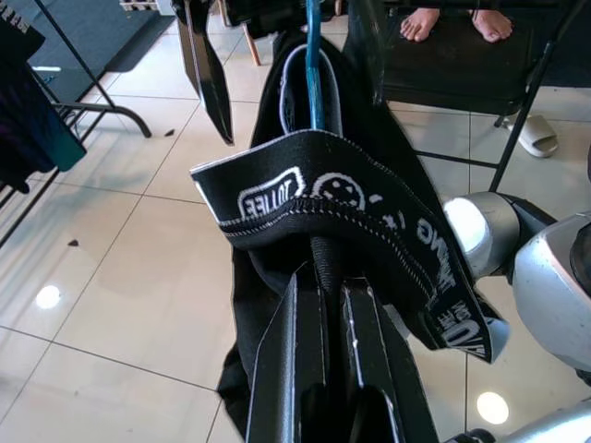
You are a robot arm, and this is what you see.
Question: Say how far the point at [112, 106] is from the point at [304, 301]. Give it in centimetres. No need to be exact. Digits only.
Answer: 157

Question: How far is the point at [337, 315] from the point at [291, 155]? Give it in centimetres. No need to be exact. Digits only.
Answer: 5

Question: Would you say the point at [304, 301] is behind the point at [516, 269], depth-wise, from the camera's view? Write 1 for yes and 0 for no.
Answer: 0

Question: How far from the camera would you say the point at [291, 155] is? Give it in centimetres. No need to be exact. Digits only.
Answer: 10

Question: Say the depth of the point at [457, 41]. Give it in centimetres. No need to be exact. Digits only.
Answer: 96

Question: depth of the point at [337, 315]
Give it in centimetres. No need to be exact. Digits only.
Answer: 8

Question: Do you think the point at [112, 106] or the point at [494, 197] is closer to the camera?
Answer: point at [494, 197]

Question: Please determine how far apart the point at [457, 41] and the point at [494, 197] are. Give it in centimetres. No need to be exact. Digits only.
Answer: 79

